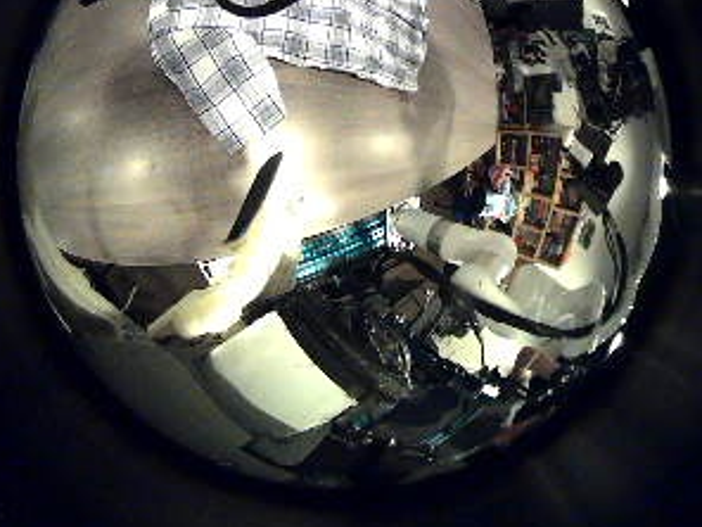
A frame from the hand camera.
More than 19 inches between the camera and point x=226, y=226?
no
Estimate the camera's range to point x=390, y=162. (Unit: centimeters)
29.7 centimeters
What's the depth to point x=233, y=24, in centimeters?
4.6 centimeters
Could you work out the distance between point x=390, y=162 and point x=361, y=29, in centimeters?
24.4 centimeters
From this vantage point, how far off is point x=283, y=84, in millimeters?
138 millimeters
